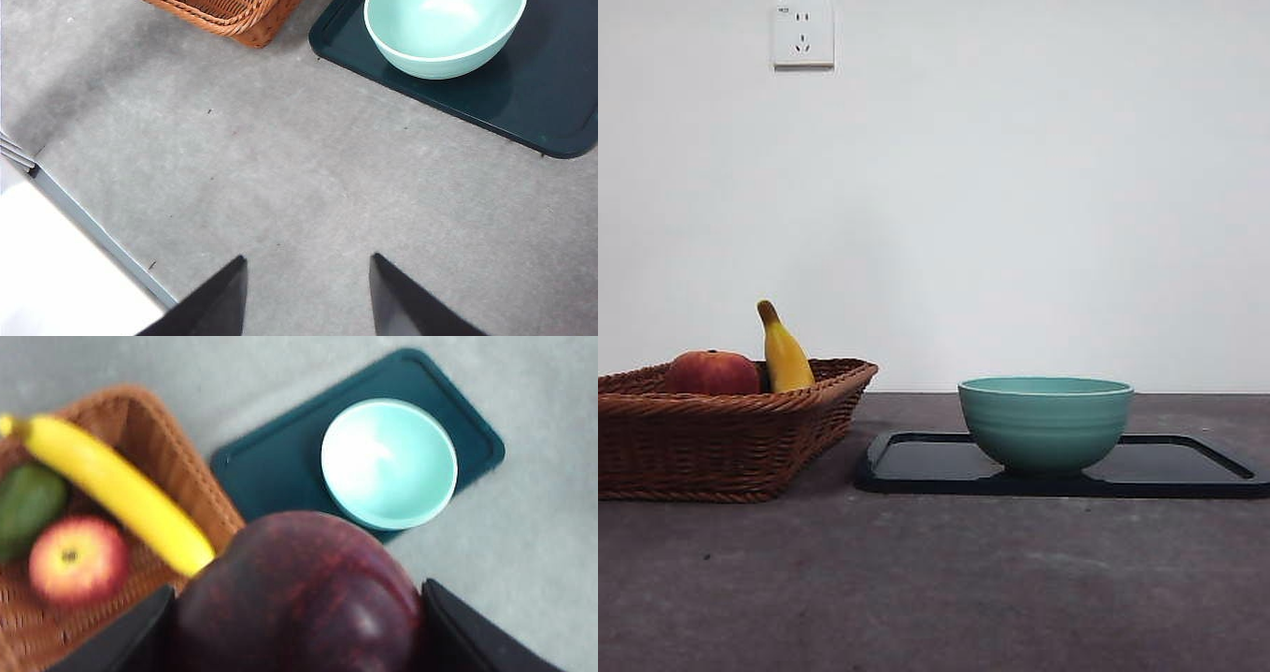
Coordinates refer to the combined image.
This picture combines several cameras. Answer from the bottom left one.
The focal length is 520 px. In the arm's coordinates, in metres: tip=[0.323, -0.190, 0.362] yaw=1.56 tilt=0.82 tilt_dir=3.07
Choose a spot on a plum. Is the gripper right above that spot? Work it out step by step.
Plum: pixel (300, 629)
Where the gripper would land: (305, 597)
Gap right in the image ≈ -0.003 m
Gap up in the image ≈ -0.013 m
Image right, in the arm's axes = (cos(yaw), sin(yaw)) = (cos(1.56), sin(1.56)) = (0.011, 1.000)
Image up, in the arm's axes = (-sin(yaw), cos(yaw)) = (-1.000, 0.011)
Move = gap right × image right + gap up × image up = -0.003 × (0.011, 1.000) + (-0.013) × (-1.000, 0.011) = (0.013, -0.003) m
Target = tip + move = (0.323, -0.190) + (0.013, -0.003) = (0.336, -0.193) m
Distance to move = √(0.013² + (-0.003)²) = 0.013 m
Lined up (within 0.02 m)? 0.013 < 0.02, so yes
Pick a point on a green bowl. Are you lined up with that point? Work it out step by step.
Green bowl: pixel (390, 464)
Where the gripper would land: (305, 597)
Gap right in the image ≈ 0.105 m
Gap up in the image ≈ 0.204 m
Image right, in the arm's axes = (cos(yaw), sin(yaw)) = (cos(1.56), sin(1.56)) = (0.011, 1.000)
Image up, in the arm's axes = (-sin(yaw), cos(yaw)) = (-1.000, 0.011)
Move = gap right × image right + gap up × image up = 0.105 × (0.011, 1.000) + 0.204 × (-1.000, 0.011) = (-0.203, 0.107) m
Target = tip + move = (0.323, -0.190) + (-0.203, 0.107) = (0.120, -0.083) m
Distance to move = √((-0.203)² + 0.107²) = 0.229 m
Lined up (within 0.02 m)? 0.229 ≥ 0.02, so no
